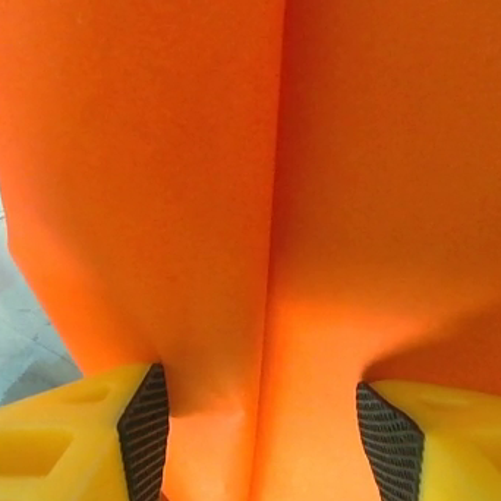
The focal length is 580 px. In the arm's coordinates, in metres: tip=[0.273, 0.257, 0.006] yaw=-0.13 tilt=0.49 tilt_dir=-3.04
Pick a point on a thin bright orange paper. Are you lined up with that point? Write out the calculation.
Thin bright orange paper: pixel (281, 76)
Going straight down, the gripper lands at: (273, 391)
Error right in the picture: about 0.000 m
Error up in the picture: about 0.053 m
Picture right, in the arm's axes = (cos(yaw), sin(yaw)) = (cos(-0.13), sin(-0.13)) = (0.992, -0.130)
Picture up, in the arm's axes = (-sin(yaw), cos(yaw)) = (0.130, 0.992)
Move = error right * picture right + error up * picture up = 0.000 * (0.992, -0.130) + 0.053 * (0.130, 0.992) = (0.007, 0.053) m
Target = tip + move = (0.273, 0.257) + (0.007, 0.053) = (0.280, 0.310) m
Length of the move = sqrt(0.007^2 + 0.053^2) = 0.053 m
Lined up (within 0.02 m)? 0.053 >= 0.02, so no
